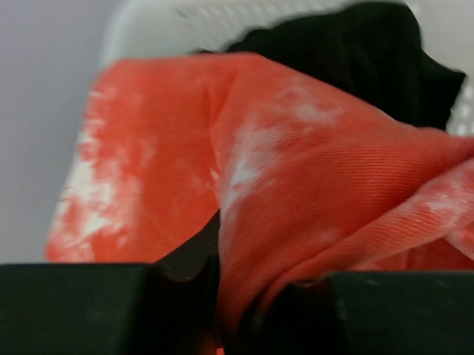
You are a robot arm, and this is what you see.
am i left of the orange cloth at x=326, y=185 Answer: yes
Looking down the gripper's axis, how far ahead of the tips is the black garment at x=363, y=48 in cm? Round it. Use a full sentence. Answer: The forward distance from the fingertips along the tool axis to the black garment at x=363, y=48 is 7 centimetres.
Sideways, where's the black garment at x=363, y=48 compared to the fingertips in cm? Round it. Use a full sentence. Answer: Compared with the fingertips, the black garment at x=363, y=48 sits off to the side by 6 centimetres right.
